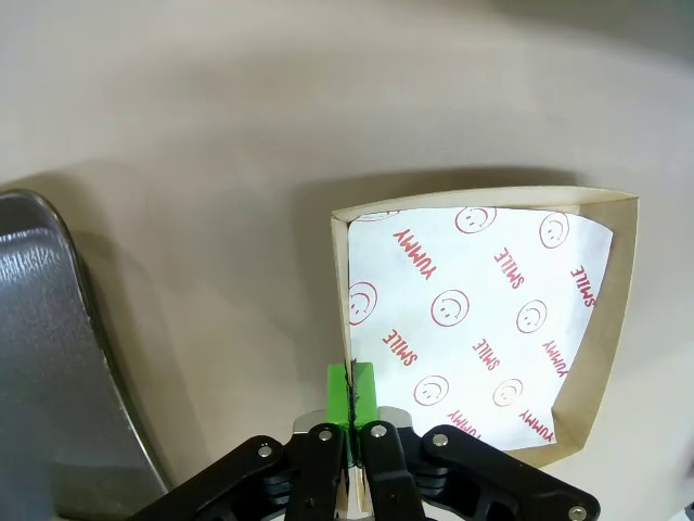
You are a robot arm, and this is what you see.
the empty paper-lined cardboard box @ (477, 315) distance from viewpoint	0.16 m
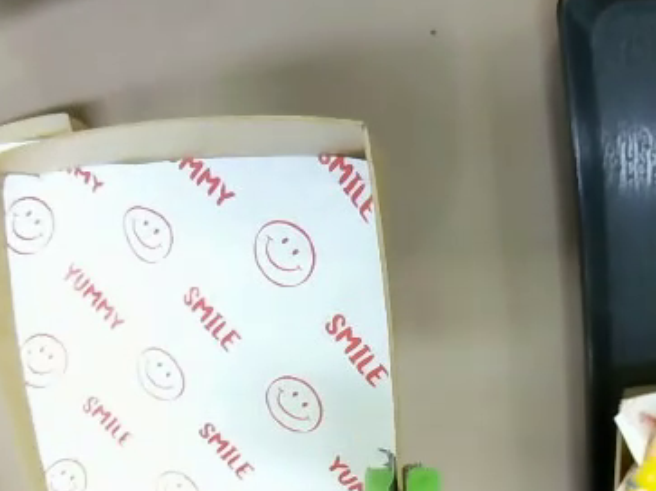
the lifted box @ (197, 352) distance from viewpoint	0.18 m
